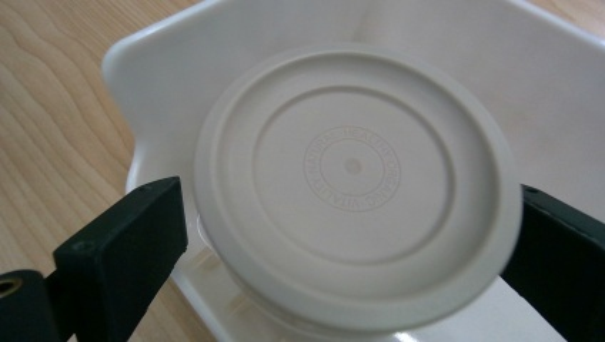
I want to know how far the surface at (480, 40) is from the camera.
About 0.124 m
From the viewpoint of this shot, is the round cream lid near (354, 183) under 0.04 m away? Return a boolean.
False
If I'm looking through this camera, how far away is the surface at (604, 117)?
About 0.108 m
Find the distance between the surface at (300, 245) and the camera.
About 0.069 m
